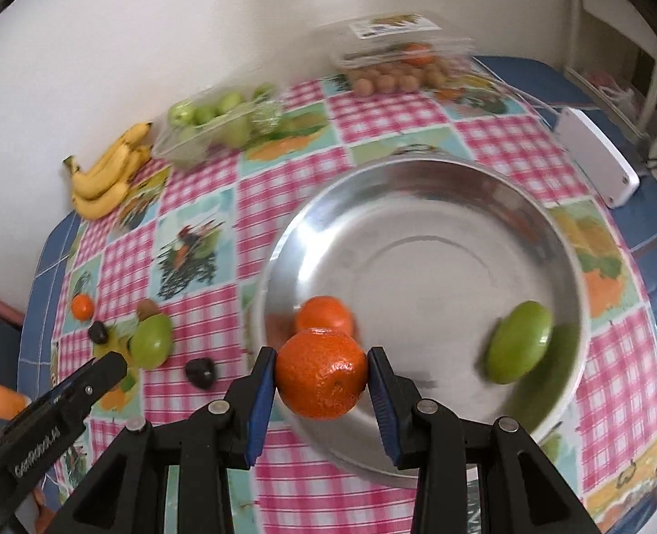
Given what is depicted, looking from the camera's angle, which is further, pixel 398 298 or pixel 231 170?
pixel 231 170

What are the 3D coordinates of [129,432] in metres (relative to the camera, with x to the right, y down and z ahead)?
(-0.059, 0.048, 0.056)

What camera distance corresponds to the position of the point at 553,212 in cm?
19.6

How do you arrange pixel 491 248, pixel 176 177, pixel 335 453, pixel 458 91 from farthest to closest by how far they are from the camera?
pixel 176 177 → pixel 458 91 → pixel 491 248 → pixel 335 453

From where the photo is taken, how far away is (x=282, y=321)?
0.196 m

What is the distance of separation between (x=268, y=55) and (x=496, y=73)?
1.175ft

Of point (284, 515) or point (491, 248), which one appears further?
point (491, 248)

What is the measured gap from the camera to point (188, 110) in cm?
33.1

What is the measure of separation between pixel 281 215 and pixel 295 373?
0.185 metres

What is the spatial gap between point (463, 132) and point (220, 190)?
28.2cm

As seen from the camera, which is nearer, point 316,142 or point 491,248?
point 491,248

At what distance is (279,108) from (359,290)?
24.2 centimetres

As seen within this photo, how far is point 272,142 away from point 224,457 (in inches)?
13.17

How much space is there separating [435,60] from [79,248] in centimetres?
67.0

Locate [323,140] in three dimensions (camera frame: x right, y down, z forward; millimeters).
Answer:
(-5, -142, 293)

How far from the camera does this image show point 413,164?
0.704 feet

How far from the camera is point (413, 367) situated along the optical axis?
17.8 cm

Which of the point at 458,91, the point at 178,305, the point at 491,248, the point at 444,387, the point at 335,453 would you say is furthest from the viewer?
the point at 458,91

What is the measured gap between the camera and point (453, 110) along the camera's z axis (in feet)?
0.893

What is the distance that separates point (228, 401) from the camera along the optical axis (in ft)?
0.265

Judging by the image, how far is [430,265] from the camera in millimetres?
206

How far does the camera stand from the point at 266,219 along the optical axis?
0.264m

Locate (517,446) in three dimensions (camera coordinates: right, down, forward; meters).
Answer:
(0.055, 0.049, 0.053)
